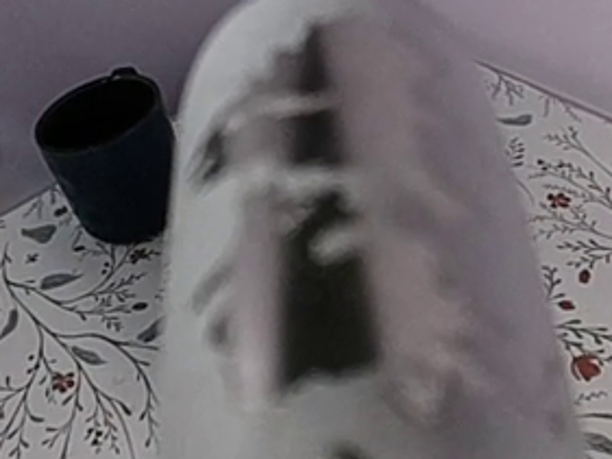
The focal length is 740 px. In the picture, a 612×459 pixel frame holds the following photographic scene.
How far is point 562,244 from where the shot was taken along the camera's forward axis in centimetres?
41.5

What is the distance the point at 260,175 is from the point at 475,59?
1.867ft

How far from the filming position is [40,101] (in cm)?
60.1

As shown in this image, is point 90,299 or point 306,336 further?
point 90,299

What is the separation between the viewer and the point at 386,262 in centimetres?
6.3

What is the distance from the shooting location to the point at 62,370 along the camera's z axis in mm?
427

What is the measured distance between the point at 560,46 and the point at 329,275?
1.663ft

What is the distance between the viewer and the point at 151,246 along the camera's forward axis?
496 mm

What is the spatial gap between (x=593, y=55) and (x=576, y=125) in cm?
5.3

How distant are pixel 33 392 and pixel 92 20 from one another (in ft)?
1.059

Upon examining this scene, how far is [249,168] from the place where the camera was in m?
0.072

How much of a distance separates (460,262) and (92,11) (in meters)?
0.589

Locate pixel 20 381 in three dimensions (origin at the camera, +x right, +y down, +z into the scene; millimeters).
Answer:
(-174, 96, 427)

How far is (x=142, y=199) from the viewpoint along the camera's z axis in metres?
0.479

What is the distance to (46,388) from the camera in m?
0.419

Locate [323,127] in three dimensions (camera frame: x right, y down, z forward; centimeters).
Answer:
(0.2, -1.0, 7.2)

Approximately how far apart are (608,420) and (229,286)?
0.312 metres

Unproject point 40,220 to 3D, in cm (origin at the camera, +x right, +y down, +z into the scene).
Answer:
(-20.2, -0.2, 54.4)

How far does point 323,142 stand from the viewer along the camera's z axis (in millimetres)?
71
